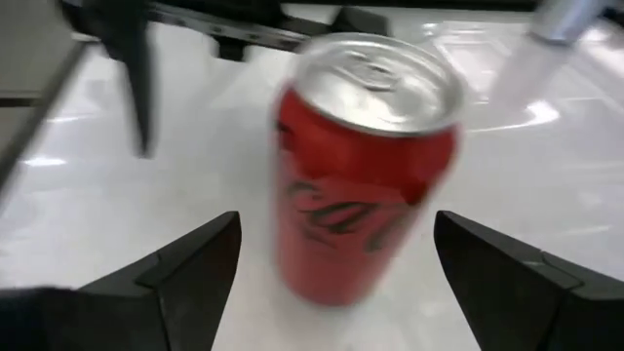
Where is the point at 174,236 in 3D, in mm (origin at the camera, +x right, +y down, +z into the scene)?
(-82, 37, 192)

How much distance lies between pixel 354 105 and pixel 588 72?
17.14 inches

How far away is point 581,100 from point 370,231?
1.173ft

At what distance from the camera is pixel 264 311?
0.168 metres

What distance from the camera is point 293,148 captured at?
0.105 metres

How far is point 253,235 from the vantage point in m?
0.197

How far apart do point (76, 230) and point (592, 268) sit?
1.051 ft

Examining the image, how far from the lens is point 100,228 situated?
190 mm

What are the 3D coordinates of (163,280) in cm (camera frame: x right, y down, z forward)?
(-2.9, 2.0, 6.2)

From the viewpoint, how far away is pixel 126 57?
144mm

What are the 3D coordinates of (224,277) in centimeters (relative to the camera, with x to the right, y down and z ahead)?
(-2.4, 2.9, 9.0)

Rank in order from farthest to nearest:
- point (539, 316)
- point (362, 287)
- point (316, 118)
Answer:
point (362, 287), point (316, 118), point (539, 316)

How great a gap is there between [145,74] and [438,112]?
128 mm

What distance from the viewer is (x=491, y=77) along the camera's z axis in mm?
352

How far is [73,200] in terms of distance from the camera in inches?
7.96

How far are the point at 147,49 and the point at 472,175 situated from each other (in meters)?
0.232

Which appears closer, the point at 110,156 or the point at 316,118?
the point at 316,118

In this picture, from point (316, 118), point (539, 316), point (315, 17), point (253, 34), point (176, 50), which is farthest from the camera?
point (315, 17)

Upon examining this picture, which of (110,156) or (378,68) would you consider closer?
(378,68)

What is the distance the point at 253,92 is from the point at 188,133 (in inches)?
2.96

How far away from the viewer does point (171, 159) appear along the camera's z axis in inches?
9.14

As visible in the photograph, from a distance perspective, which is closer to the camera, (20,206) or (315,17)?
(20,206)

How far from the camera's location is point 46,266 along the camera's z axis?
0.566 feet
